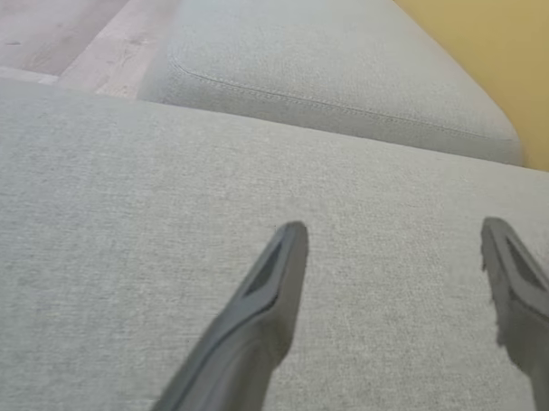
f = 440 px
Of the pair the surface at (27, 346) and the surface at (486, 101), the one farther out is the surface at (486, 101).
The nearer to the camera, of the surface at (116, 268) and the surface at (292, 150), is the surface at (116, 268).
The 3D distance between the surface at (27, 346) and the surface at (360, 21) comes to 809 mm.
